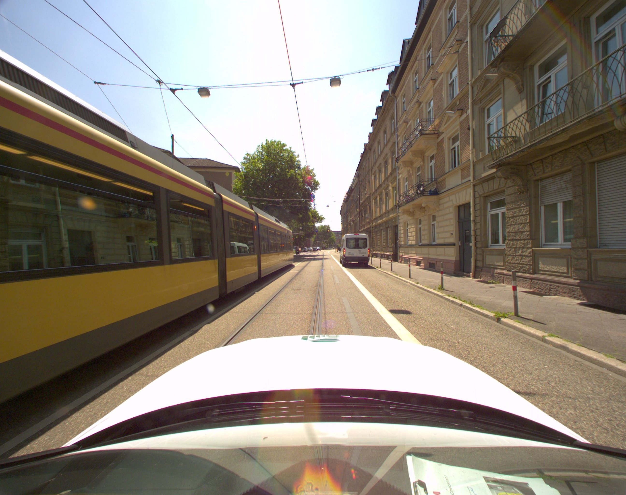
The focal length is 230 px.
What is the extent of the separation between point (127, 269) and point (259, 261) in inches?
258

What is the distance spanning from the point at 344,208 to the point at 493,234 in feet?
217

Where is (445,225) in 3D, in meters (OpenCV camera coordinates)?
(6.83, -1.09, 12.48)

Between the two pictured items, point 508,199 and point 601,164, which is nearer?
point 601,164

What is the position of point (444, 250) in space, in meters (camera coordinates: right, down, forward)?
(6.87, 0.22, 12.70)

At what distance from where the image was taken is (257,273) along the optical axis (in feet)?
30.2

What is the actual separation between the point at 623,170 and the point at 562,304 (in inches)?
126

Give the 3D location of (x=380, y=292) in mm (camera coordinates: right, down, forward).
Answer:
(2114, 1521, 7813)

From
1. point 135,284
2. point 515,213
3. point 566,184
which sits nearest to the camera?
point 135,284

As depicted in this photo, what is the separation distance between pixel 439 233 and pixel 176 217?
42.4ft

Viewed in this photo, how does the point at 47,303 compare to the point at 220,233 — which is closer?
the point at 47,303

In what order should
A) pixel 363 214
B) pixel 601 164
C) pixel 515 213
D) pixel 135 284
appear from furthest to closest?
pixel 363 214 → pixel 515 213 → pixel 601 164 → pixel 135 284

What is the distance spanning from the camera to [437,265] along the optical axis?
13.3 metres

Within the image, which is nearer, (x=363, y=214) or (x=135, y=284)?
(x=135, y=284)

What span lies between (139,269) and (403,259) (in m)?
18.4

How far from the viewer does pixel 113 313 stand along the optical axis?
2939mm

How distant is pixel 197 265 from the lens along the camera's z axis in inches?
194

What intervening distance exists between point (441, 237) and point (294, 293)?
366 inches

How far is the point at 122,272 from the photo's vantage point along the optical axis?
10.2 feet

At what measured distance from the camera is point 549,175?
6.79m

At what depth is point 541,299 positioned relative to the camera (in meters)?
6.13

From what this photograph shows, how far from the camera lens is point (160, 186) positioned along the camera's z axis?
12.9 feet

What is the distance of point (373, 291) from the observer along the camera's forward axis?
8.02 m
